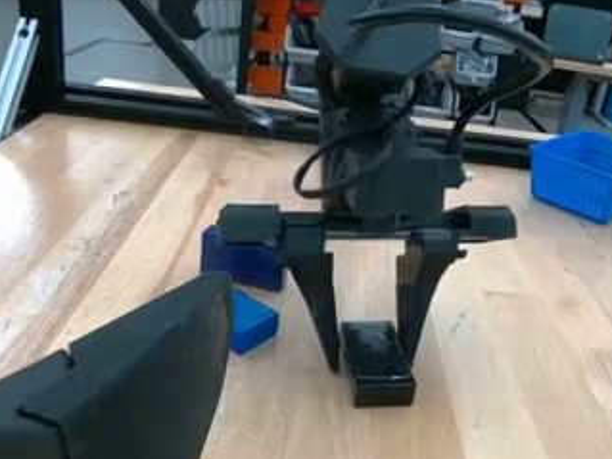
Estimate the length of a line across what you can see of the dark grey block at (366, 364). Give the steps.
Real span: about 3.5 cm
Endpoints: (346, 366), (405, 361)
Span in pixels = sqrt((405 - 346)^2 + (366 - 361)^2) = 59 px
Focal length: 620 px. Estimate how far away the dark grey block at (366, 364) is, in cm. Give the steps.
Distance from the camera = focal length * real span / span in pixels = 620 * 3.5 / 59 = 36.8 cm
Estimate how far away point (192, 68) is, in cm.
72.5
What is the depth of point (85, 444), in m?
0.06
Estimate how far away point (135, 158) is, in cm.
64.0
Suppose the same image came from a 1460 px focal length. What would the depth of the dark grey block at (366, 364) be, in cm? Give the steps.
Distance from the camera = focal length * real span / span in pixels = 1460 * 3.5 / 59 = 86.6 cm
